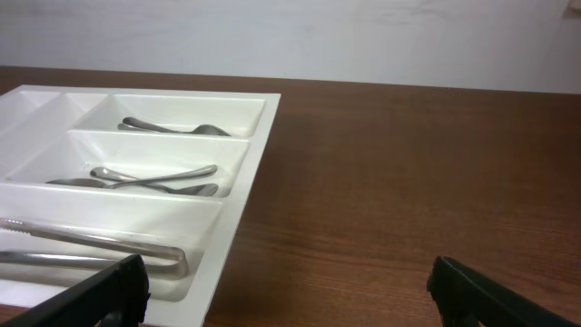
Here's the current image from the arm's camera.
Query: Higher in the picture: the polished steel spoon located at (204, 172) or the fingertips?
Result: the polished steel spoon located at (204, 172)
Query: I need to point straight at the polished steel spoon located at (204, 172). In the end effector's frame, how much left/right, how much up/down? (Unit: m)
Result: 0.104 left; 0.091 down
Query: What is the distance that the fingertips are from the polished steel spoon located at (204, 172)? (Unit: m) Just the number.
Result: 0.288
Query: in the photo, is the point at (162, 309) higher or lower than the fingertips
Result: lower
